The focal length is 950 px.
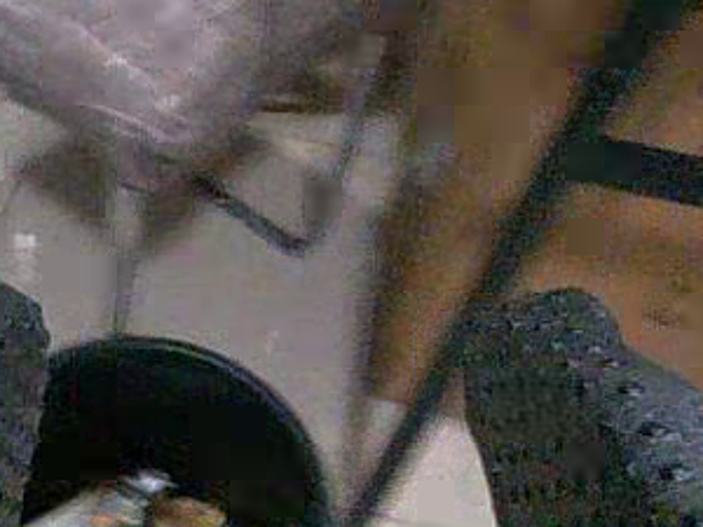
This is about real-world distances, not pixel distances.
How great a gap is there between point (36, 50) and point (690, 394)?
2.049 feet

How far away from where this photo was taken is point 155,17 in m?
0.677

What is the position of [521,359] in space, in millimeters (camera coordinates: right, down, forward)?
(16, 9, 97)

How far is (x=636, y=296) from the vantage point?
2.881 ft

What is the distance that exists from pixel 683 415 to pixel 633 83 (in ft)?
1.693

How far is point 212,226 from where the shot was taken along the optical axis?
1.144 meters

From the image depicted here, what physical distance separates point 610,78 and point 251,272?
2.023 ft

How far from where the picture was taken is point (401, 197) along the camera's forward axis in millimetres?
1137

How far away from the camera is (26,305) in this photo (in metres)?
0.099

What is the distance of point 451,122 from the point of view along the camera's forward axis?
988mm

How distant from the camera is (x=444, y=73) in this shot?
1099 millimetres

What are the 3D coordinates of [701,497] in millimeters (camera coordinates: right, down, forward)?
(24, 16, 72)

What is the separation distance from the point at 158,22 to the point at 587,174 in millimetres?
311

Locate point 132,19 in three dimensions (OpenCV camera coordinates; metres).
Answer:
(-0.158, -0.176, 0.667)

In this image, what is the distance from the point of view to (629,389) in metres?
0.083

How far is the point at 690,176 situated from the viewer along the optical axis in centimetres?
61.5
